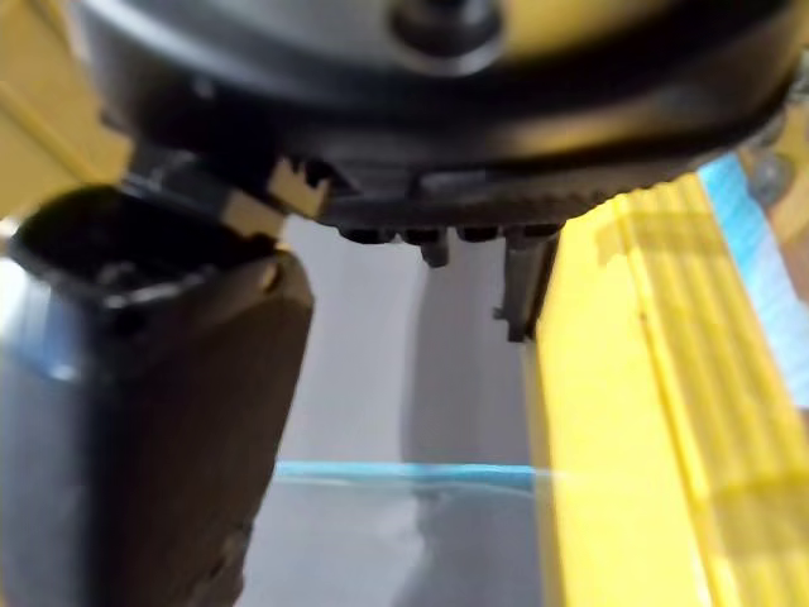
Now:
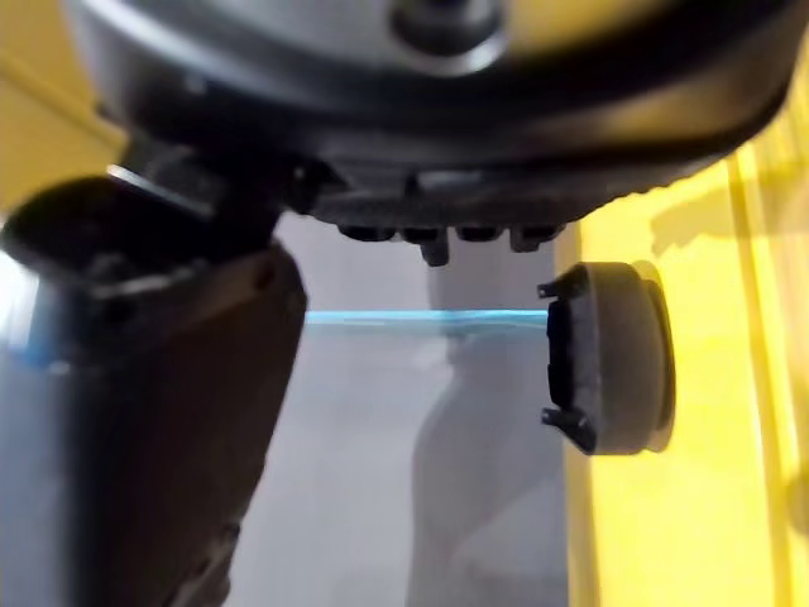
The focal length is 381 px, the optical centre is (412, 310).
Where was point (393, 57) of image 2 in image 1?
moved
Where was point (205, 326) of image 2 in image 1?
on the gripper
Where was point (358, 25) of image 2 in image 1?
moved
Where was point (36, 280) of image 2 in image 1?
moved
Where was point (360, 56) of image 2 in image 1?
moved
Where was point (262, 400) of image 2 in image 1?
on the gripper
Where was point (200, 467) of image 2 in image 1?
on the gripper
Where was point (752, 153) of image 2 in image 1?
[644, 504]
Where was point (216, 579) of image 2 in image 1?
on the gripper
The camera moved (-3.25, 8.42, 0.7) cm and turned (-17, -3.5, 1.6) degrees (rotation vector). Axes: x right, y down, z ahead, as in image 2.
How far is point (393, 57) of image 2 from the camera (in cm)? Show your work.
Match in image 1: it moved, so can't triangulate
Estimated depth ≈ 4.4 cm
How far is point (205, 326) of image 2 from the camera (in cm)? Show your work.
Match in image 1: it moves with the camera, so can't triangulate
Estimated depth ≈ 5.3 cm
